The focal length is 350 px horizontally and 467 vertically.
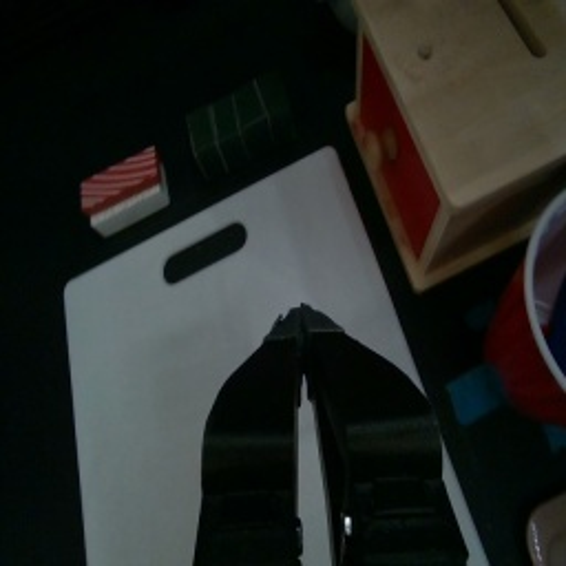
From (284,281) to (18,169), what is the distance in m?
0.320

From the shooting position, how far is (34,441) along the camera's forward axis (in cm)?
29.5

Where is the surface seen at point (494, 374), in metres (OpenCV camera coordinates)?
(0.148, 0.044, 0.242)

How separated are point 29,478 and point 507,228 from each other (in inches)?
15.53

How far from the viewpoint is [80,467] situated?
0.921ft

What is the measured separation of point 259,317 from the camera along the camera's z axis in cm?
28.4

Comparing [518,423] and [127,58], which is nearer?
[518,423]

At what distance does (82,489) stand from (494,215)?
329 millimetres

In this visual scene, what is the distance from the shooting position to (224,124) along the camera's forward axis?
295 mm

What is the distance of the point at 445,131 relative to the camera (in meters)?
0.180

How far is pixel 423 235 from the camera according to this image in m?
0.224

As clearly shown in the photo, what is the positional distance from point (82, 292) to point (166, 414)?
0.126 m

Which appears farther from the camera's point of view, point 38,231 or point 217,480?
point 38,231

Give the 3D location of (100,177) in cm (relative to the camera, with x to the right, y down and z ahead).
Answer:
(-16.5, -7.7, 31.3)

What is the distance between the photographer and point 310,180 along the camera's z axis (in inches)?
12.07

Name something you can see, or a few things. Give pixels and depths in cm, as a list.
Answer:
- red-and-white block (124, 189): 30.5 cm
- dark green block (233, 122): 29.5 cm
- white sheet (200, 357): 28.5 cm

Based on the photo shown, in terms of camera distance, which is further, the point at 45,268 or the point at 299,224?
the point at 45,268

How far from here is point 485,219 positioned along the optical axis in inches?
7.85
